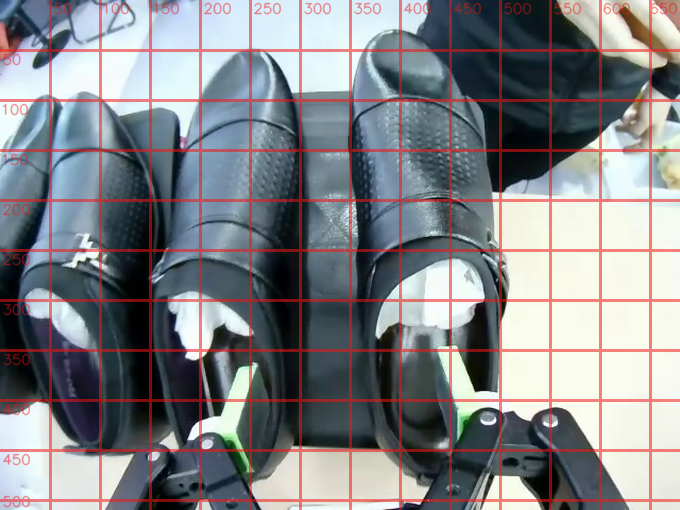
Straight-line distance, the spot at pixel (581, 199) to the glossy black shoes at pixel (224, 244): 35.8 cm.
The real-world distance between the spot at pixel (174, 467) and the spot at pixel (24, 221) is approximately 25.1 cm.
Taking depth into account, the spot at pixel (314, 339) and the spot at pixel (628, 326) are 31.5 cm apart.
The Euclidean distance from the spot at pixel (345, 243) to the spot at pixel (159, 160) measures 15.2 cm.
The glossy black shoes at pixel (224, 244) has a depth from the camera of 17.2 cm.
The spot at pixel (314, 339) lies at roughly 25.8 cm from the camera.
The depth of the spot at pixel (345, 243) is 25.6 cm.
